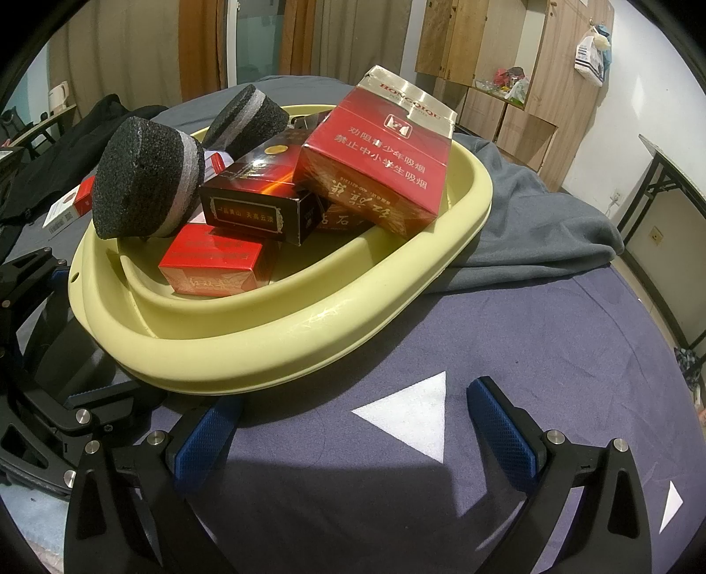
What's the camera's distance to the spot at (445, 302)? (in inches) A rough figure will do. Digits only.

5

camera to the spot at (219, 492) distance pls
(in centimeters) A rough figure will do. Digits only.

8

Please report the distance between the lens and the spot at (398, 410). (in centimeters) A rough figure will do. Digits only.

10

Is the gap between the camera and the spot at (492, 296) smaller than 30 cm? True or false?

True

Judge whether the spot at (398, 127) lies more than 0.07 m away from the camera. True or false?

True

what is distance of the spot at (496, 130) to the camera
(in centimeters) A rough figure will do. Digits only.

130

